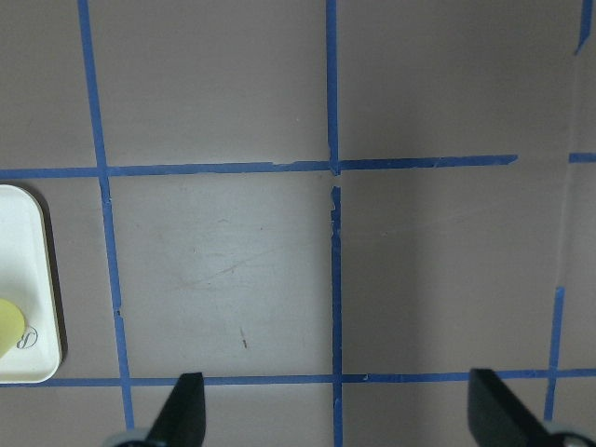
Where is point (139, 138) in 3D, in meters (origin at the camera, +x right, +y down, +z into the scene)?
(-0.164, -0.089, 0.439)

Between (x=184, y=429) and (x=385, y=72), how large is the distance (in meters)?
0.38

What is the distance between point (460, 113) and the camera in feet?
1.41

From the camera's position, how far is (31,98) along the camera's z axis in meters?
0.43

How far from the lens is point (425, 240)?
0.46 metres

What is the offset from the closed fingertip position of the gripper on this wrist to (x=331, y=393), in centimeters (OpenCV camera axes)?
(2.2, 13.4, 33.1)

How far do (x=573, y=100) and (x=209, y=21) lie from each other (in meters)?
0.36

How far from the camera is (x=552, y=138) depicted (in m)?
0.43

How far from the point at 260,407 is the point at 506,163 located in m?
0.38

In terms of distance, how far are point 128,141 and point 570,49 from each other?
0.45m

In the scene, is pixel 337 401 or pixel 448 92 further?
pixel 337 401

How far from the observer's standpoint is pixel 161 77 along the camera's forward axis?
427mm

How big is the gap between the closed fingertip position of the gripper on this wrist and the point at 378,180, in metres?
0.31

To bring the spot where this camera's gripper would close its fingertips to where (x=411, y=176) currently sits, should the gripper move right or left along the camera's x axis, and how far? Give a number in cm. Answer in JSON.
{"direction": "right", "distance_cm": 10.1}

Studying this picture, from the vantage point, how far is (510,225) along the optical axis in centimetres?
45.1

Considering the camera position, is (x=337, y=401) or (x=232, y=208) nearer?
(x=232, y=208)

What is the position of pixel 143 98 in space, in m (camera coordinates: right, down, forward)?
(-0.156, -0.127, 0.431)

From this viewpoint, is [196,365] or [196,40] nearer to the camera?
[196,40]

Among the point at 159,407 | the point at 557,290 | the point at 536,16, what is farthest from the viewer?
the point at 159,407

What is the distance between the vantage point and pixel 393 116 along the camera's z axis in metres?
0.43

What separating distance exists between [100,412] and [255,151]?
0.35m

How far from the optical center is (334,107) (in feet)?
1.41

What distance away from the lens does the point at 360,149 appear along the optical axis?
0.44 m

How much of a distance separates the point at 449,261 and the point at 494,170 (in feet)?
0.34

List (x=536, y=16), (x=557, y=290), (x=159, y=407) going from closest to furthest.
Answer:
(x=536, y=16) < (x=557, y=290) < (x=159, y=407)

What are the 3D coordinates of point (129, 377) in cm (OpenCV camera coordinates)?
(-19.4, 17.3, 49.1)

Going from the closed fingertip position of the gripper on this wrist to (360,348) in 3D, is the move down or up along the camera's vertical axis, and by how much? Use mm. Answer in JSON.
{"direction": "down", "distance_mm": 80}
